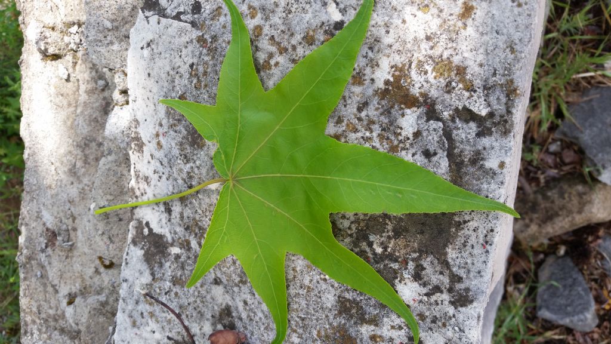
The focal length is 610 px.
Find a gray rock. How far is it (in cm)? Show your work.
Pixel: (565, 295)
Endpoints: (545, 259), (584, 331)
Size in pixels = sqrt((584 - 545)**2 + (331 - 259)**2) = 82 px
Real size ~ 5.5 cm
Depth = focal length * real size / size in pixels = 610 * 5.5 / 82 = 40.9 cm
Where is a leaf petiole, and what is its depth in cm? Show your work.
Pixel: (161, 199)
Endpoints: (95, 214), (226, 180)
Size in pixels = sqrt((226 - 95)**2 + (214 - 180)**2) = 135 px
Real size ~ 5.7 cm
Depth = focal length * real size / size in pixels = 610 * 5.7 / 135 = 25.8 cm
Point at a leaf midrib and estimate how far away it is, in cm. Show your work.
Pixel: (370, 183)
Endpoints: (234, 179), (502, 206)
Size in pixels = sqrt((502 - 234)**2 + (206 - 179)**2) = 269 px
Real size ~ 10.7 cm
Depth = focal length * real size / size in pixels = 610 * 10.7 / 269 = 24.3 cm
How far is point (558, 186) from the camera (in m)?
0.394
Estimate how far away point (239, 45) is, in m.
0.249
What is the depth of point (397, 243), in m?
0.259
